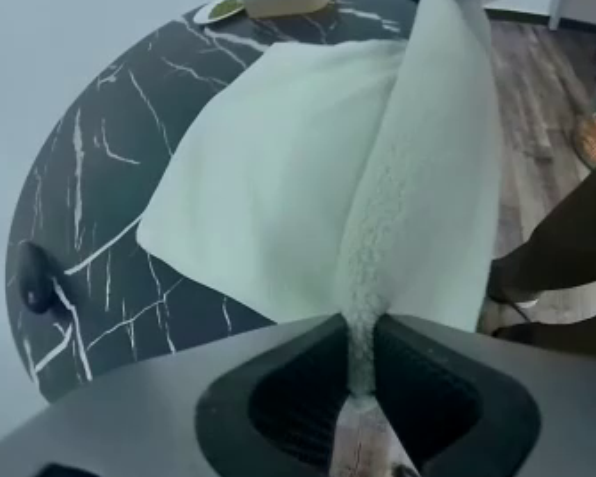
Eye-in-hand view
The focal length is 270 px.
> Which sits closer to the camera, the towel at (314,178) or the spot at (554,82), in this frame?
a. the spot at (554,82)
b. the towel at (314,178)
b. the towel at (314,178)
> The spot at (563,331) and the spot at (244,315): which of them is farther from the lens?
a. the spot at (244,315)
b. the spot at (563,331)
b. the spot at (563,331)
> Where along the depth axis is the spot at (358,102), counting from the camera?
a. 130 mm
b. 227 mm
c. 74 mm
b. 227 mm
> i need the depth for the spot at (280,173)
a. 105 mm
b. 1058 mm
c. 491 mm
d. 227 mm
d. 227 mm
> which of the spot at (296,72) and the spot at (532,80) does the camera see from farther away
a. the spot at (532,80)
b. the spot at (296,72)
a. the spot at (532,80)
> What is the true 3D distance from the spot at (563,331) to the towel at (314,178)?
a. 78 mm
b. 143 mm
c. 264 mm
d. 485 mm
d. 485 mm
> Measure the straight-line distance from the spot at (554,82) to the spot at (358,102).
a. 1466 mm
b. 806 mm
a. 1466 mm
